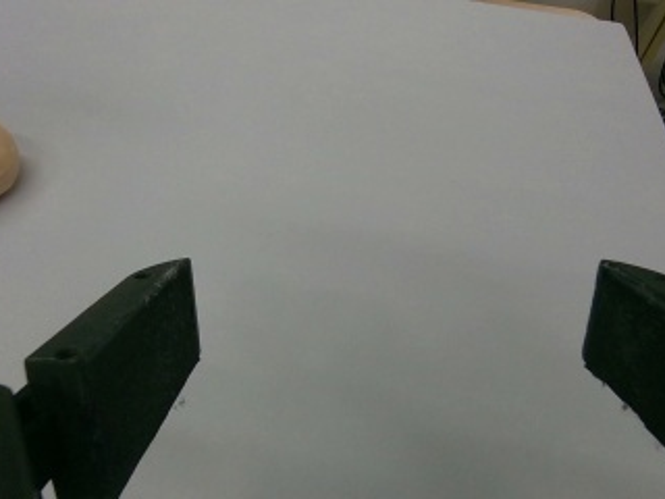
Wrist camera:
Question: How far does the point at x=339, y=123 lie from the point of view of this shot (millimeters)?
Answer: 237 millimeters

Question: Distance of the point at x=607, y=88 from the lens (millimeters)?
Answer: 271 millimeters

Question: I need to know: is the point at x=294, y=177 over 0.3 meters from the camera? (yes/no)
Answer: no

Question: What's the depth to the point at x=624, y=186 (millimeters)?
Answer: 211 millimeters

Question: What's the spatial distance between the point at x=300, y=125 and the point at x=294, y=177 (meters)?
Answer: 0.041 meters

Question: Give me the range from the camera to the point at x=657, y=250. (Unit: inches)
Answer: 7.3 inches

